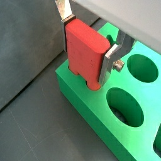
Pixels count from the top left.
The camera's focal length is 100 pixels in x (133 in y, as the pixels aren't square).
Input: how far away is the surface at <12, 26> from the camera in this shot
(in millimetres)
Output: 204 millimetres
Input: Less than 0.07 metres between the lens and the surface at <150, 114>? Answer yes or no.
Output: No
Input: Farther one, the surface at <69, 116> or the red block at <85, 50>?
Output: The surface at <69, 116>
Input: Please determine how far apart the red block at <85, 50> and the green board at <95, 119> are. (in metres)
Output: 0.077 metres
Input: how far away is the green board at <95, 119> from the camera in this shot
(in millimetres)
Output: 147 millimetres
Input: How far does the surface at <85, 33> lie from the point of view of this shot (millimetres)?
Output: 131 millimetres
